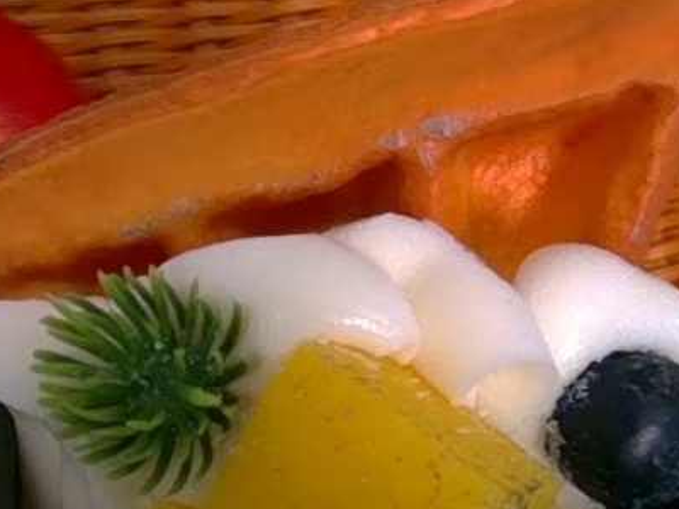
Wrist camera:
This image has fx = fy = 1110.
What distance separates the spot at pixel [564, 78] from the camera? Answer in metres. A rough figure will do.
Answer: Around 0.12m
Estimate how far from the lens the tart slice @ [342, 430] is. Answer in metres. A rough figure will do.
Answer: Around 0.09m
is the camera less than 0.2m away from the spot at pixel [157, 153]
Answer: Yes
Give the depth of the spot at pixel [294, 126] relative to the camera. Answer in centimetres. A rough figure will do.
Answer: Around 11cm
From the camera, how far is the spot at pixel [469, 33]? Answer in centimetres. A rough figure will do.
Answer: Around 12cm
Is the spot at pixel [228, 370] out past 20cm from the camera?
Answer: No
